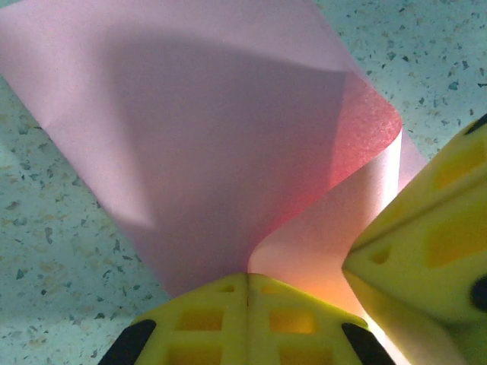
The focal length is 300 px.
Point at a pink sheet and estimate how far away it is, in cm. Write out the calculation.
Position in the image: (224, 125)
Opposite edges: (66, 157), (420, 157)
Size in the image = 420 − 66 = 354 px
Actual size ≈ 12.0 cm
Depth = focal length × actual size / size in the image = 300 × 12.0 / 354 = 10.2 cm
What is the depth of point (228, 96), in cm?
9.9
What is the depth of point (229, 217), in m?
0.10
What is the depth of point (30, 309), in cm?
8.8
